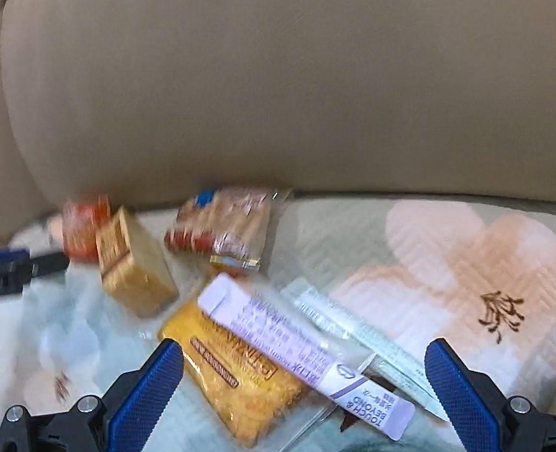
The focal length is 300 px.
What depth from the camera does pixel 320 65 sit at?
0.154 metres

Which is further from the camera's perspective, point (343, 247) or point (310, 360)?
point (343, 247)

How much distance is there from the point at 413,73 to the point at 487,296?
153 mm

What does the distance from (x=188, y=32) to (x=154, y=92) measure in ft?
0.164

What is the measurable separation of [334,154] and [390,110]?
5.1 cm

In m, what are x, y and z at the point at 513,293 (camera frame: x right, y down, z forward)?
(0.166, 0.043, 0.160)

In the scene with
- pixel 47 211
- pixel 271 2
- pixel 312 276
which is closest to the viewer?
pixel 271 2

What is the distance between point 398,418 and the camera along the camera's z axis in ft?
0.447

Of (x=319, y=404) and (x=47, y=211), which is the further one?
(x=47, y=211)

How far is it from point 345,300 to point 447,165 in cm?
12.0

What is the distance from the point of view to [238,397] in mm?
150

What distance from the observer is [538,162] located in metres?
0.158

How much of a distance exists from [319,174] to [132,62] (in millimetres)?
158

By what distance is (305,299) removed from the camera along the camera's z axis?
0.198 metres

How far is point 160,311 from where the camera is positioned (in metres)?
0.220

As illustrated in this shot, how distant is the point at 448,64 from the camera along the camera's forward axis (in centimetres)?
13.3

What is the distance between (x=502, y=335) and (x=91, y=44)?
13.55 inches

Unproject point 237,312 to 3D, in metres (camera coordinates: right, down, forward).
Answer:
(-0.025, 0.050, 0.172)

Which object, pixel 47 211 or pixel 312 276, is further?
pixel 47 211

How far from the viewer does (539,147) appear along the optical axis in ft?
0.489

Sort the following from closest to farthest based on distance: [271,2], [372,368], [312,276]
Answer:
[271,2], [372,368], [312,276]

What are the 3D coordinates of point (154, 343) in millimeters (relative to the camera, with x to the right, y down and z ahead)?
(-97, 87, 205)

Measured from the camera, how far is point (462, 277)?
0.177m
